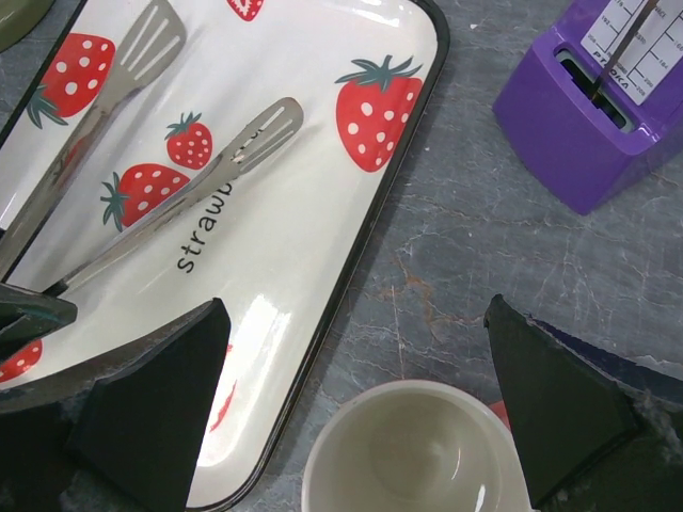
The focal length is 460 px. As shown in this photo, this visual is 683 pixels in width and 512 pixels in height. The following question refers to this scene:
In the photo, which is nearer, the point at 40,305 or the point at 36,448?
the point at 36,448

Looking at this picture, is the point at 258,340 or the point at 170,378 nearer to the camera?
the point at 170,378

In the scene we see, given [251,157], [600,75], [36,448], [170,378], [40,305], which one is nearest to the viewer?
[36,448]

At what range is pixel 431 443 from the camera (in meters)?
0.26

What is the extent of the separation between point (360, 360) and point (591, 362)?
0.19 metres

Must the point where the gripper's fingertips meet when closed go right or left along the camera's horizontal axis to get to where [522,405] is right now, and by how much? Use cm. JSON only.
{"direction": "right", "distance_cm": 4.2}

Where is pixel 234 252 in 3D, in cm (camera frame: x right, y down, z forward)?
(-6.8, -0.2, 29.6)

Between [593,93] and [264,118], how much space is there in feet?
0.66

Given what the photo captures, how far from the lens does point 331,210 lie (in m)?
0.29

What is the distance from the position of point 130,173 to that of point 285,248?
0.406 feet

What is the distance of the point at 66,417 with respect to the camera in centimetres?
7.0

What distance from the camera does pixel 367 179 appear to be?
0.965 ft

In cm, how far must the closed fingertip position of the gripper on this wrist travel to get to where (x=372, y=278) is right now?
13.4

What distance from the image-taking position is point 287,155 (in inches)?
12.06

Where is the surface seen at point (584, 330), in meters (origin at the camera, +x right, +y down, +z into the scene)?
(0.140, 0.043, 0.259)

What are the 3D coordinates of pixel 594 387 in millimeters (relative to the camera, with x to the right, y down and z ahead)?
(45, 24, 80)

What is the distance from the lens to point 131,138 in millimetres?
327

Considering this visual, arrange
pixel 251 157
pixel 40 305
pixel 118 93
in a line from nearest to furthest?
pixel 40 305
pixel 251 157
pixel 118 93

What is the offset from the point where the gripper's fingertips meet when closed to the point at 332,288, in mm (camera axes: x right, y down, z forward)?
(-10, 2, 130)

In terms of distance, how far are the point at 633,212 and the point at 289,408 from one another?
23.3 centimetres

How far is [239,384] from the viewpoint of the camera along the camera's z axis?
0.28m

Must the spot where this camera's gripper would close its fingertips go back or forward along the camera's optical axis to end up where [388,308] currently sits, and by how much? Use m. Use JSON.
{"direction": "forward", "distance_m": 0.128}

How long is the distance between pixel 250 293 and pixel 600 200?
0.695 feet

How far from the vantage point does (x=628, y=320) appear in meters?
0.26

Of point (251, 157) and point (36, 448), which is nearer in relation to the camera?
point (36, 448)

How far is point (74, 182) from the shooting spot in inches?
12.79

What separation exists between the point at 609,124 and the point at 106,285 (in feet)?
1.01
